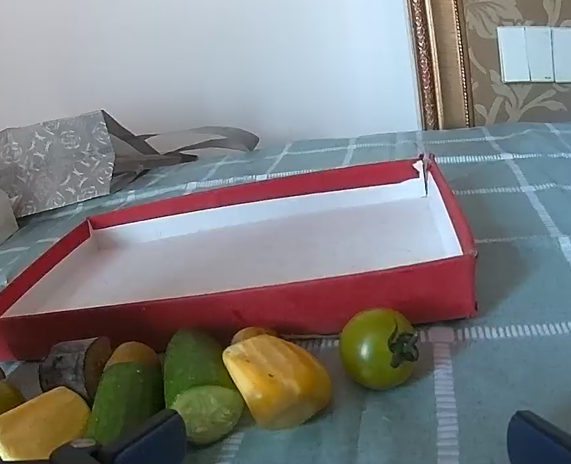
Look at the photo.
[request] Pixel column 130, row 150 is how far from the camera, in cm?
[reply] 68.0 centimeters
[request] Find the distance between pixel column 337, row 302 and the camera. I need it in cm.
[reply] 23.2 centimeters
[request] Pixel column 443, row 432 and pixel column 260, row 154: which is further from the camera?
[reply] Pixel column 260, row 154
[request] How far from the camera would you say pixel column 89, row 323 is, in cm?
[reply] 25.5 centimeters
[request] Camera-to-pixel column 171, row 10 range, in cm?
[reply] 83.2 centimeters
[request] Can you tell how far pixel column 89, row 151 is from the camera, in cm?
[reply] 62.8 centimeters
